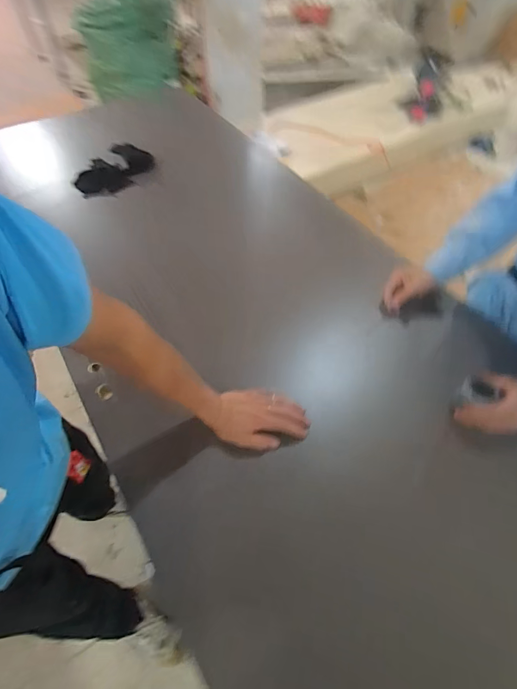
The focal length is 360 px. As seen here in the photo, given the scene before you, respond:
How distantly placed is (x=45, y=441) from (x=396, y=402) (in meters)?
0.706

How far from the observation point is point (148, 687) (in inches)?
40.27

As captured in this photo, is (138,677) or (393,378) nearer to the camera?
(393,378)

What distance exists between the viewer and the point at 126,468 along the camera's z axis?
58.8cm

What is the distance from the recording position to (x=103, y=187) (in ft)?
3.416

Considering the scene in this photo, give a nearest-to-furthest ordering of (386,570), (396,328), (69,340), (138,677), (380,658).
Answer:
1. (69,340)
2. (380,658)
3. (386,570)
4. (396,328)
5. (138,677)

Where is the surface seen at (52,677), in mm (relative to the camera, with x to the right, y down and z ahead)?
(-591, 957, 1032)

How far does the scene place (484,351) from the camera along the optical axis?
76.0 cm

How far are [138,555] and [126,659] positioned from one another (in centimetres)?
26.7

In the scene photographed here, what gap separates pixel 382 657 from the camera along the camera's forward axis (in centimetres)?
54.7

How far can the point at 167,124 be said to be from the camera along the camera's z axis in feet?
3.961

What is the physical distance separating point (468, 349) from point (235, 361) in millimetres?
529

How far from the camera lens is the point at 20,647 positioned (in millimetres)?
1040

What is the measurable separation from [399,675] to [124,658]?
0.927 m

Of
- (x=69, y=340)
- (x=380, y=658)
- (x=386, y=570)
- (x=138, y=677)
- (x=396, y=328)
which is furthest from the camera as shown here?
(x=138, y=677)

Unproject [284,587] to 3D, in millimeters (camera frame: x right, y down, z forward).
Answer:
(47, 441, 652)

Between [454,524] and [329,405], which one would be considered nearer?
[454,524]

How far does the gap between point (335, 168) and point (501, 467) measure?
2.125m

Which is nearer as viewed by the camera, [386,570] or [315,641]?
[315,641]

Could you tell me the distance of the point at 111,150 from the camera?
113.1 centimetres

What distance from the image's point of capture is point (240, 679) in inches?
20.14

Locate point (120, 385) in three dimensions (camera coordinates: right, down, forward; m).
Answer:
(-0.284, 0.085, 0.741)

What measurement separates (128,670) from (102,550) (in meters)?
0.339
